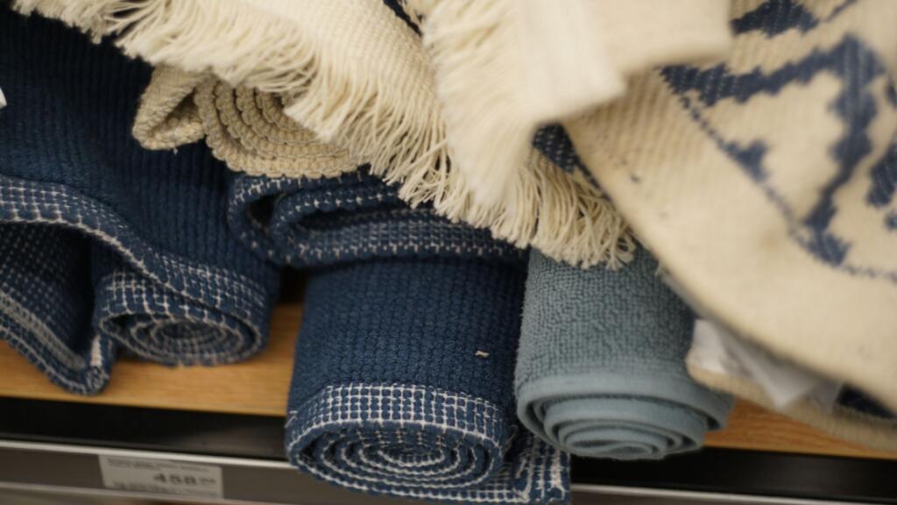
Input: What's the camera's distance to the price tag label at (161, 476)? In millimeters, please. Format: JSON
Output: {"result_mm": 700}
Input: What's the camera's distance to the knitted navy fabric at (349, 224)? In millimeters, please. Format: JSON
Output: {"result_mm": 669}
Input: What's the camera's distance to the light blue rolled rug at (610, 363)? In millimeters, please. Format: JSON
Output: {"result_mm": 561}
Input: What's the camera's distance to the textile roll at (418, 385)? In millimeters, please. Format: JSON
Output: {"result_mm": 621}
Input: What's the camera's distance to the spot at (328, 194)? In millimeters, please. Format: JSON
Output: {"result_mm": 638}
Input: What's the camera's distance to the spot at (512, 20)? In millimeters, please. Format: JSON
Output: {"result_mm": 524}
